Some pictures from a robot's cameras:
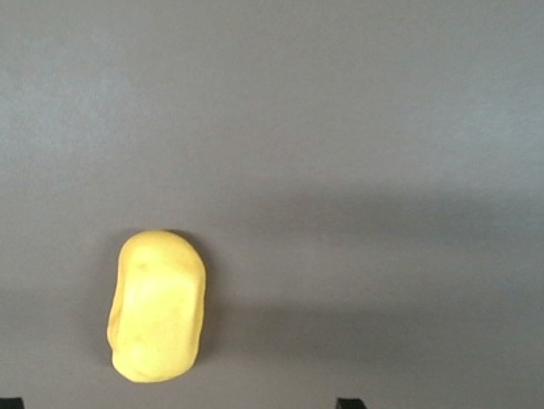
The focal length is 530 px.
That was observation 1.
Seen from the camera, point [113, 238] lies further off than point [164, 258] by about 5.3 cm.
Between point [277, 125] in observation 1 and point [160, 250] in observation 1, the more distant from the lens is point [277, 125] in observation 1.
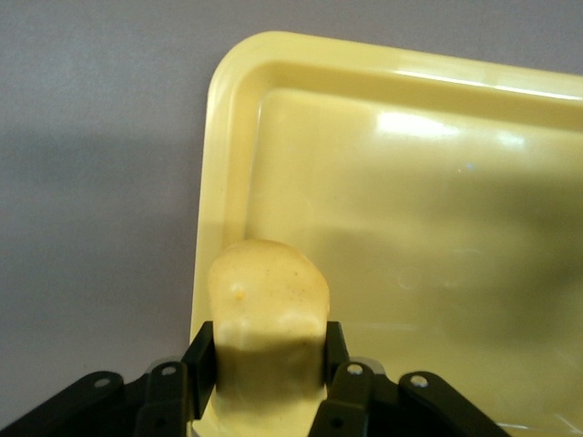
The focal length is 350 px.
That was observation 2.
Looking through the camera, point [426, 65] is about 19.1 cm away.
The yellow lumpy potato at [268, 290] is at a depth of 13.4 cm.
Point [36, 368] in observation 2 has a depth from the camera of 26.7 cm.
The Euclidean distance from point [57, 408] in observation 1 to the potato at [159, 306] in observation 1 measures 13.0 cm.
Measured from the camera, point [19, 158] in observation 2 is 23.3 cm away.
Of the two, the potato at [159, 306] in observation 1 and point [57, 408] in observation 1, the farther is point [57, 408] in observation 1.
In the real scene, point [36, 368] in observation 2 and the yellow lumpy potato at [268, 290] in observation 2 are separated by 24.6 cm, point to point.
